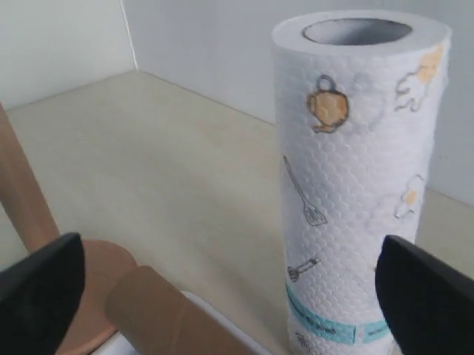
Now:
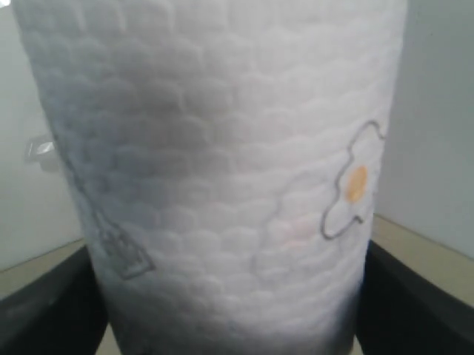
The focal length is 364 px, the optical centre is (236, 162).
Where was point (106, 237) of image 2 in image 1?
moved
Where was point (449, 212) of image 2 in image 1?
[260, 90]
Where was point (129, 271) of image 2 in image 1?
moved
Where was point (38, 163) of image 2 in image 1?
out of view
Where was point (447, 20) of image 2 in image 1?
out of view
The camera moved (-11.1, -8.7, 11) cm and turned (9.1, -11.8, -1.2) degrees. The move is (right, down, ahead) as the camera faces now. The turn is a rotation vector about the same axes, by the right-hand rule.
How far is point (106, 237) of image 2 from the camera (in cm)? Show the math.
Same point in image 1: it moved, so can't triangulate
Estimated depth ≈ 6.9 cm
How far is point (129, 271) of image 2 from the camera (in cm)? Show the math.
Same point in image 1: it moved, so can't triangulate
Estimated depth ≈ 7.0 cm
